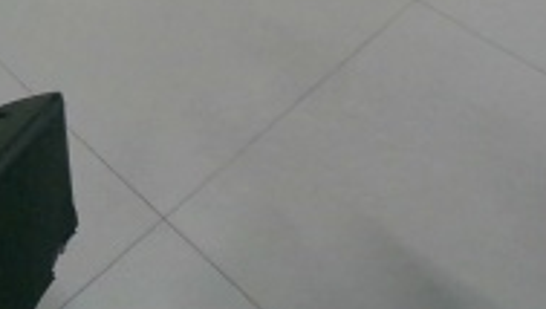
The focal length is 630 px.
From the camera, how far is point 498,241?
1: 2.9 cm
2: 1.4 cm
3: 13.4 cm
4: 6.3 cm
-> 3
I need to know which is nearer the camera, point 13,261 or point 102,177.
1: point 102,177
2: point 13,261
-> 2
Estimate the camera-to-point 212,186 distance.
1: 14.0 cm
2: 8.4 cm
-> 1
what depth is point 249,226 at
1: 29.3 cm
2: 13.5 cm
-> 2
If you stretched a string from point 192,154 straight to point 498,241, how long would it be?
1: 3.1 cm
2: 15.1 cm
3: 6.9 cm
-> 3
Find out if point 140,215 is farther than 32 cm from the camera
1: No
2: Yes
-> 1
